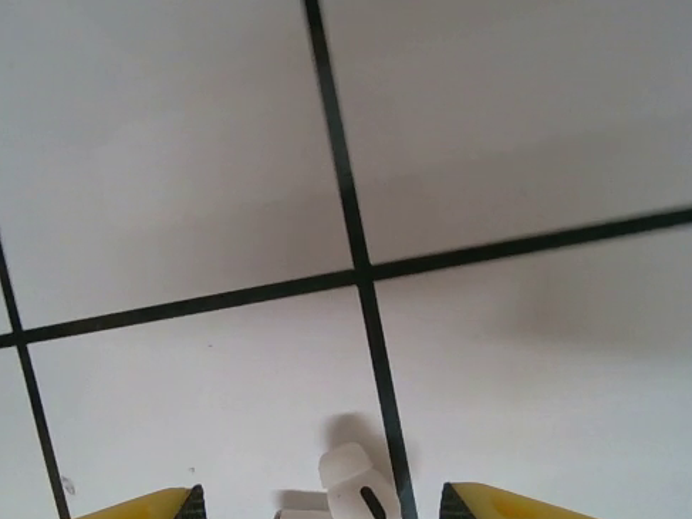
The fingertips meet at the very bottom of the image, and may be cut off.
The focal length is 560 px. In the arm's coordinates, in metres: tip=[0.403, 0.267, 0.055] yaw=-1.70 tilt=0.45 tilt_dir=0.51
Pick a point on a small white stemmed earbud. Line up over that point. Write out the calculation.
Small white stemmed earbud: pixel (364, 508)
Where the gripper would land: (370, 433)
Error right in the image: about -0.002 m
Error up in the image: about -0.019 m
Image right, in the arm's axes = (cos(yaw), sin(yaw)) = (cos(-1.70), sin(-1.70)) = (-0.129, -0.992)
Image up, in the arm's axes = (-sin(yaw), cos(yaw)) = (0.992, -0.129)
Move = error right * image right + error up * image up = -0.002 * (-0.129, -0.992) + (-0.019) * (0.992, -0.129) = (-0.019, 0.004) m
Goal = tip + move = (0.403, 0.267) + (-0.019, 0.004) = (0.384, 0.271) m
Distance to move = sqrt((-0.019)^2 + 0.004^2) = 0.019 m
Lined up to begin with (within 0.02 m)? 0.019 < 0.02, so yes
